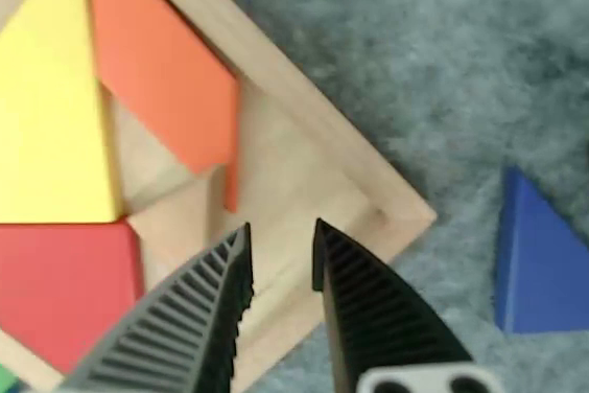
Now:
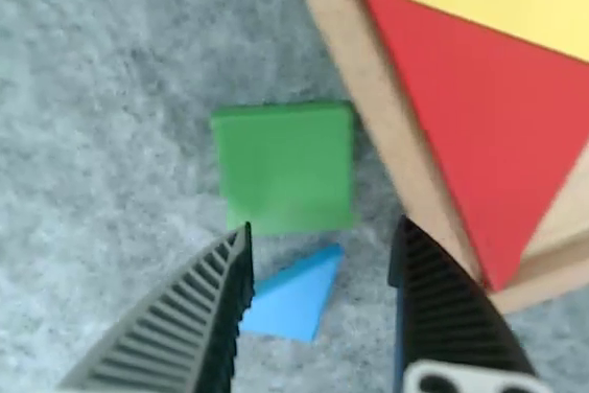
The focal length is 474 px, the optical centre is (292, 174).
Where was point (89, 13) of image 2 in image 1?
out of view
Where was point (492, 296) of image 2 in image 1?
hidden
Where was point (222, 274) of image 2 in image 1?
on the gripper
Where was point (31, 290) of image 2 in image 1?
out of view
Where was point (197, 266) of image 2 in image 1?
on the gripper
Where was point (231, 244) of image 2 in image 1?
on the gripper
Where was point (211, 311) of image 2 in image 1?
on the gripper
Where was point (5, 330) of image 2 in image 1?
out of view
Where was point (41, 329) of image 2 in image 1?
out of view
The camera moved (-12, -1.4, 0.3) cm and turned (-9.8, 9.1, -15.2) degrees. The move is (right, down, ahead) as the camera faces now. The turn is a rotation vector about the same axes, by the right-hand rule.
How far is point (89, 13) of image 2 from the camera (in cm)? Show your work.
Match in image 1: out of view, so can't triangulate
Estimated depth ~ 10.9 cm
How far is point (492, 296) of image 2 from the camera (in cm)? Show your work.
Match in image 1: hidden, so can't triangulate
Estimated depth ~ 13.9 cm
